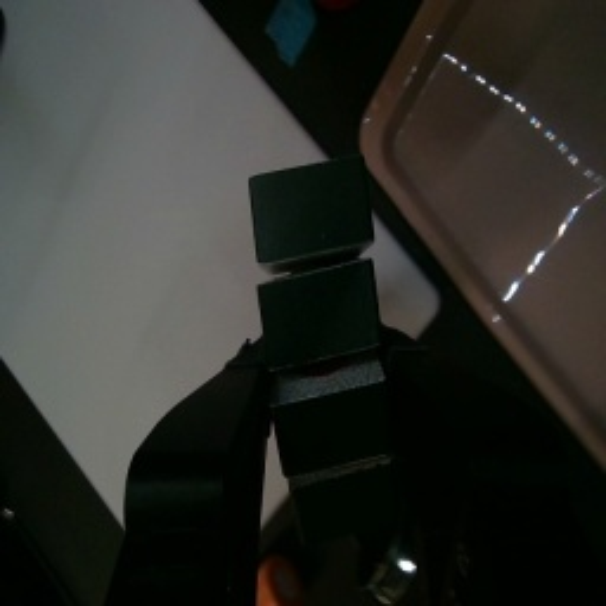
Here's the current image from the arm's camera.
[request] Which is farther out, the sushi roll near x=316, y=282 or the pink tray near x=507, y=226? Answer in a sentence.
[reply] The pink tray is deeper.
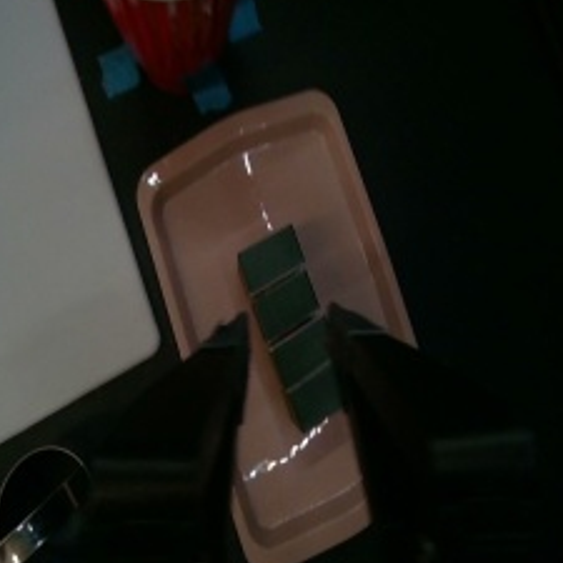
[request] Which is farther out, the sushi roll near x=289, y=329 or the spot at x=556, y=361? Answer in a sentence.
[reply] The spot at x=556, y=361 is deeper.
